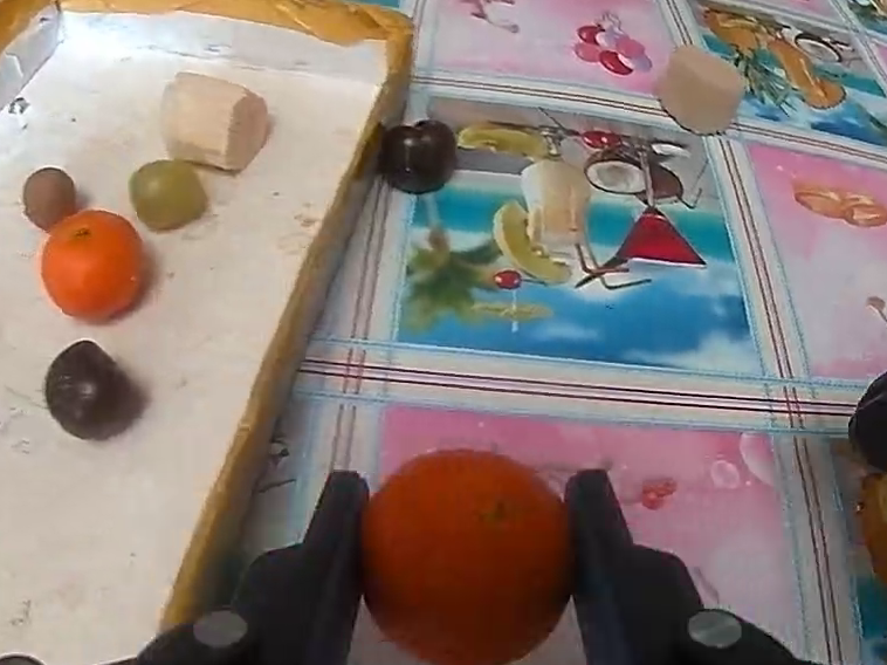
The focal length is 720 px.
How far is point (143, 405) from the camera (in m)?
0.195
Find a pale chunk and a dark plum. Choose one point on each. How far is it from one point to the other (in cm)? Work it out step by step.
Pale chunk: at (698, 89), depth ≈ 28.9 cm
Dark plum: at (418, 155), depth ≈ 25.2 cm
Offset across the image ≈ 12.4 cm
Depth offset = 28.9 − 25.2 = 3.7 cm
Distance = √(offset across the image² + depth offset²) = √(12.4² + 3.7²) = 12.9 cm
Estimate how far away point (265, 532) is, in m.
0.179
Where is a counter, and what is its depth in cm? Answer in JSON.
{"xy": [824, 225], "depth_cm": 27.9}
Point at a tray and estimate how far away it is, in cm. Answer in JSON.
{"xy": [287, 319], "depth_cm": 17.3}
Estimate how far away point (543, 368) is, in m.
0.221
